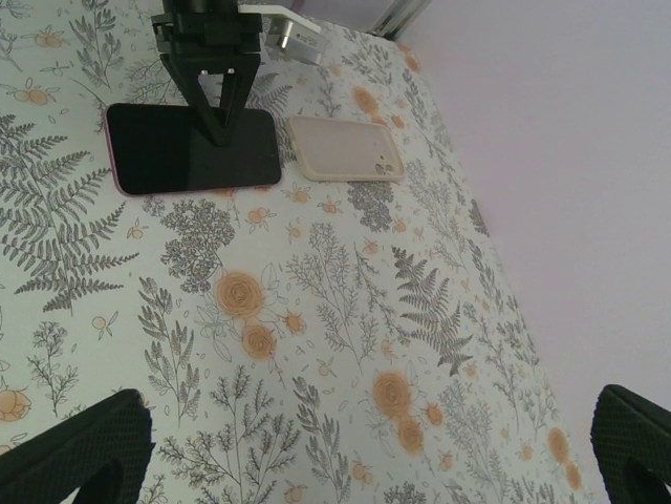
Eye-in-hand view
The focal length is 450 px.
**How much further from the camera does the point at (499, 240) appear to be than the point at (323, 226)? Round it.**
~6 inches.

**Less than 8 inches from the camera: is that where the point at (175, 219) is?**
Nope.

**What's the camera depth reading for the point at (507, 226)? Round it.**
~24 inches.

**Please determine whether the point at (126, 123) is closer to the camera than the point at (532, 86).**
Yep.

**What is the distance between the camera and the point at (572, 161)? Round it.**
~21 inches.

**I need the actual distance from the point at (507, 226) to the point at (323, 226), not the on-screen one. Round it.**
~11 inches.

